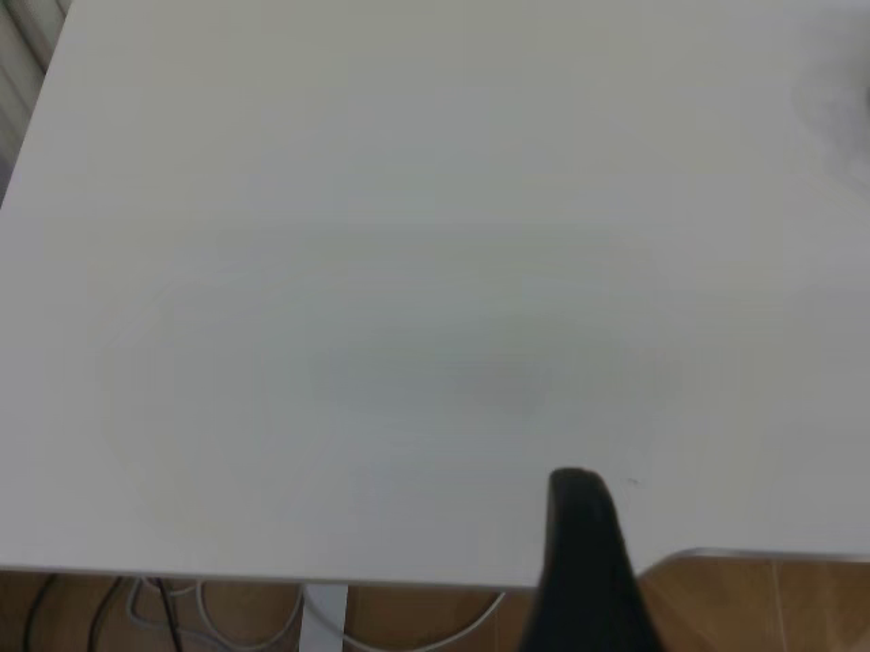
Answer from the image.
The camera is 458 mm above the table.
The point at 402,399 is 0 mm above the table.
